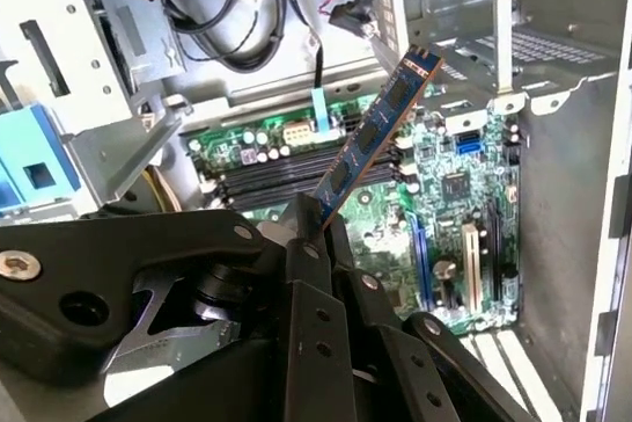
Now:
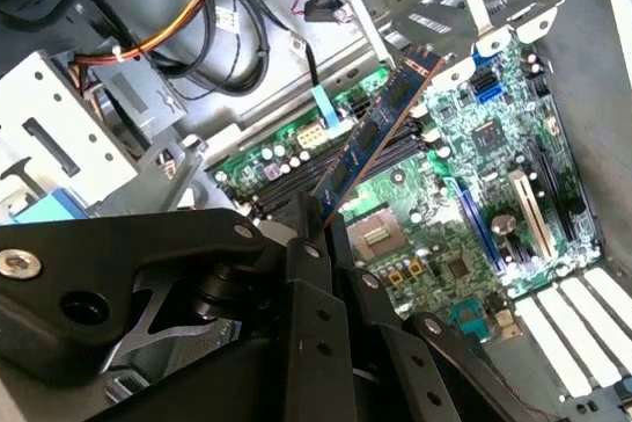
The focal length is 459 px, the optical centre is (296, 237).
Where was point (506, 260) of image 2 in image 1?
[437, 303]
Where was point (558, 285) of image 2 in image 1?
[473, 337]
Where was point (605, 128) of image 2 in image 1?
[560, 210]
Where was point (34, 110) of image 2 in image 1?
[38, 13]
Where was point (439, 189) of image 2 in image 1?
[398, 221]
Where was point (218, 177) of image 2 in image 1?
[191, 146]
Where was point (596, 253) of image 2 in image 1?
[513, 317]
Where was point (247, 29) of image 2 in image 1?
[267, 10]
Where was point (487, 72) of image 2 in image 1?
hidden
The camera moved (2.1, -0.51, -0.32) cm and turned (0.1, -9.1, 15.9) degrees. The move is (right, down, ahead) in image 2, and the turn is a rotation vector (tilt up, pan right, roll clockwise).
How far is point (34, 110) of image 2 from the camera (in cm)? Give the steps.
Match in image 1: (38, 13)
Lens distortion: small
Without the rotation = (38, 13) rotated by (-0.1, 9.1, -15.9) degrees = (80, 95)
Parallax in x = 80 - 34 = 46 px
Pixels from centre = 80 - 296 = -216 px
Depth = (focal length * move right - pixels from centre * move ahead) / parallax = (459 * 2.1 - (-216) * (-0.32)) / 46 = (963.9 - 69.12) / 46 = 894.78 / 46 = 19.5 cm
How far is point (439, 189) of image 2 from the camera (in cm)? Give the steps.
Match in image 1: (398, 221)
Lens distortion: small
Without the rotation = (398, 221) rotated by (-0.1, 9.1, -15.9) degrees = (468, 182)
Parallax in x = 468 - 439 = 29 px
Pixels from centre = 468 - 296 = 172 px
Depth = (focal length * move right - pixels from centre * move ahead) / parallax = (459 * 2.1 - 172 * (-0.32)) / 29 = (963.9 - (-55.04)) / 29 = 1018.94 / 29 = 35.1 cm
